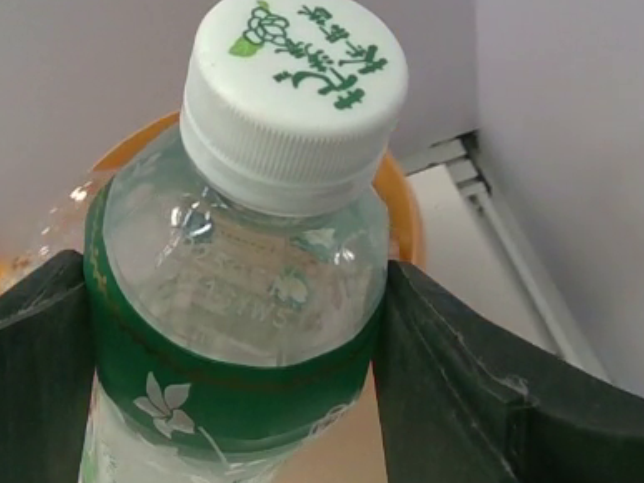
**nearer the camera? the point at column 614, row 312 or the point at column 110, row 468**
the point at column 110, row 468

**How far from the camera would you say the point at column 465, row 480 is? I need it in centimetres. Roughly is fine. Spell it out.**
nine centimetres

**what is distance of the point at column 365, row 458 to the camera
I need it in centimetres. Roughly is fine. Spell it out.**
fifty-eight centimetres

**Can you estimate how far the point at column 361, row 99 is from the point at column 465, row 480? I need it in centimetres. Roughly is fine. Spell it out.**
five centimetres

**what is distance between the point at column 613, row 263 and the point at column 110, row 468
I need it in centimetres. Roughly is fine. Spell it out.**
forty-seven centimetres

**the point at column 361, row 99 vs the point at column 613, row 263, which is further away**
the point at column 613, row 263

